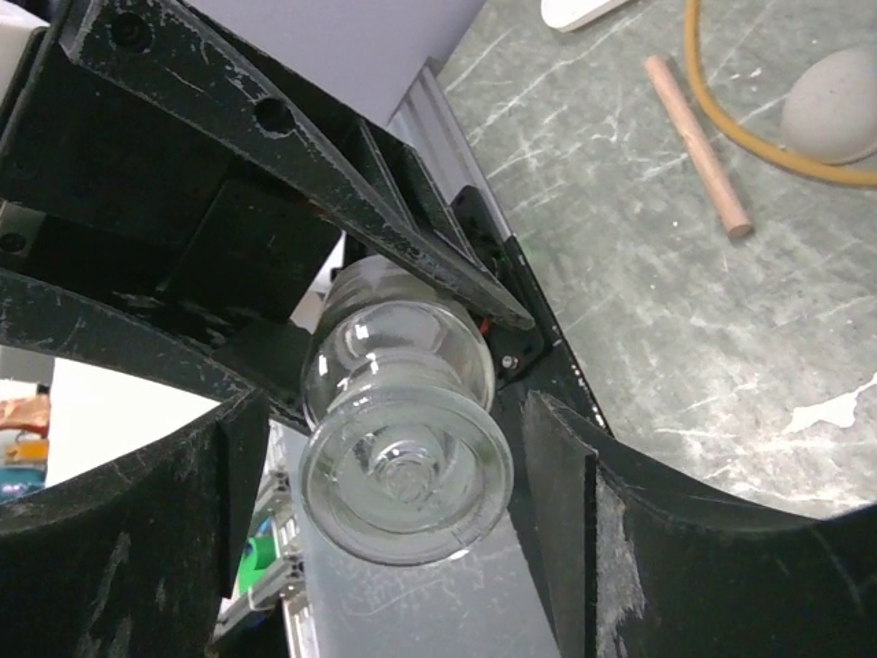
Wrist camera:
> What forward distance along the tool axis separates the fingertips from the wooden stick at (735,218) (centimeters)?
19.8cm.
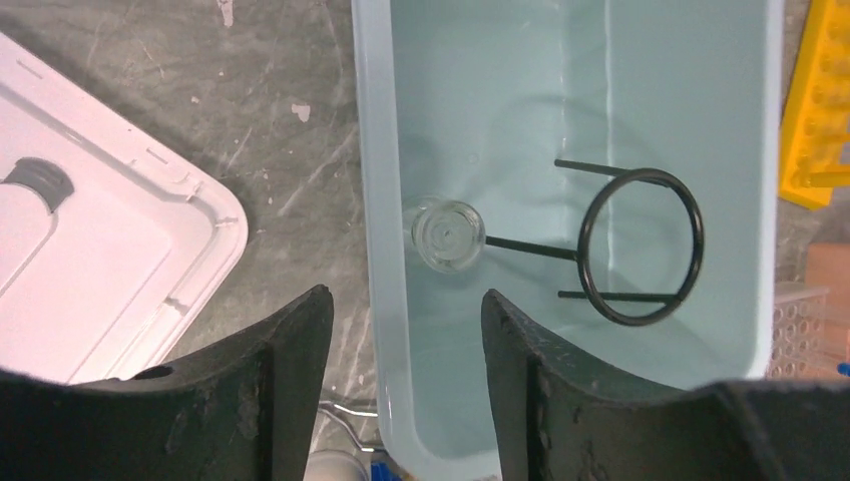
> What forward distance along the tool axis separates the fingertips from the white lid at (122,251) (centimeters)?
7.4cm.
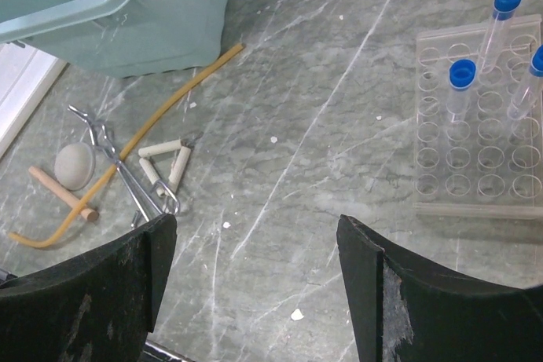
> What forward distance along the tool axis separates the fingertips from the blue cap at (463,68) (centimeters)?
9.1cm.
